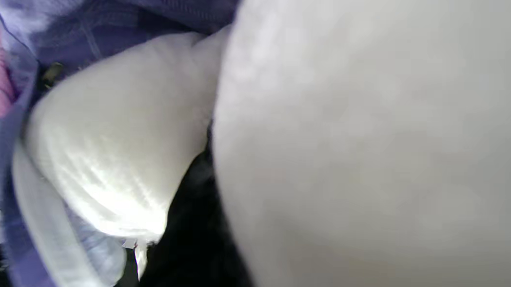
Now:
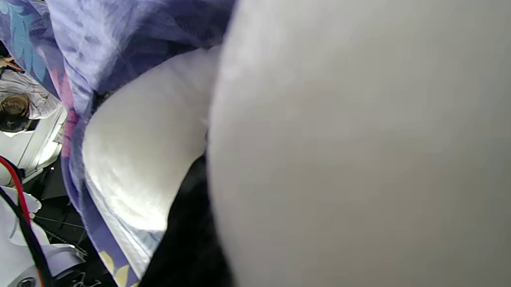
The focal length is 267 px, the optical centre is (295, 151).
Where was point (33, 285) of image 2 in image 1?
out of view
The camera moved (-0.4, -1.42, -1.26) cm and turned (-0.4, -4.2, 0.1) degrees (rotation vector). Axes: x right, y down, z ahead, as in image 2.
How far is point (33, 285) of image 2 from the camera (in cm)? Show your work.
Match in image 1: out of view, so can't triangulate
Estimated depth ≈ 22.4 cm
